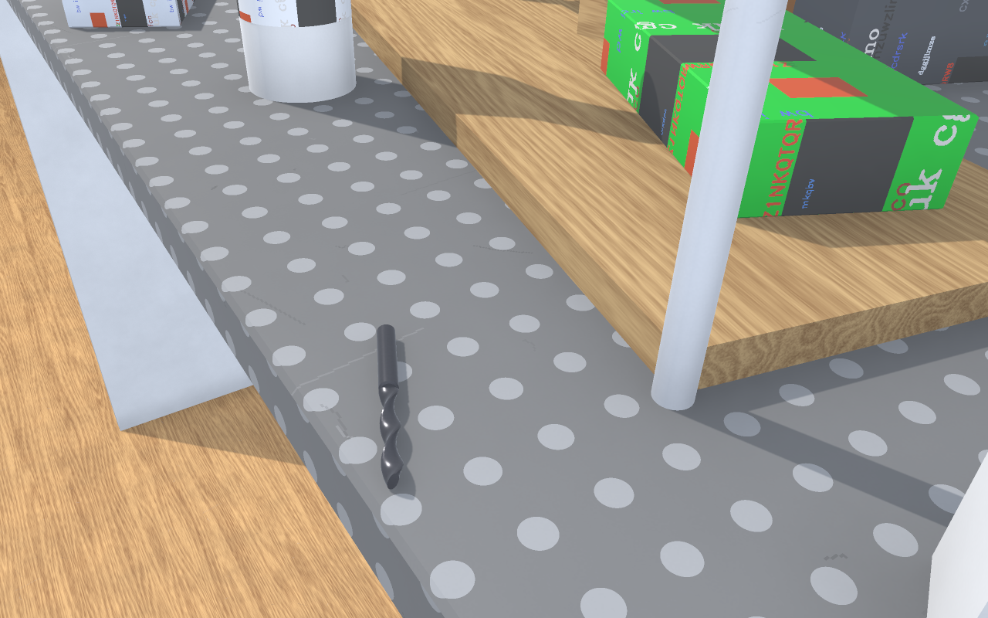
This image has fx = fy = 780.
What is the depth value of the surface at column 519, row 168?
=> 33 cm
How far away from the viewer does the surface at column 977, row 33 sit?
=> 48 cm
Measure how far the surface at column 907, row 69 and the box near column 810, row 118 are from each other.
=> 26 cm
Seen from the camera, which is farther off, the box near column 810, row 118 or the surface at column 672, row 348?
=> the box near column 810, row 118
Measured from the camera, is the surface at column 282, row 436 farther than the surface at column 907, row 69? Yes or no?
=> yes
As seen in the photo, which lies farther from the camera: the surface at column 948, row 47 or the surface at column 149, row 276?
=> the surface at column 149, row 276
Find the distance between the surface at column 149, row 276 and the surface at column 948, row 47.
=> 97 cm
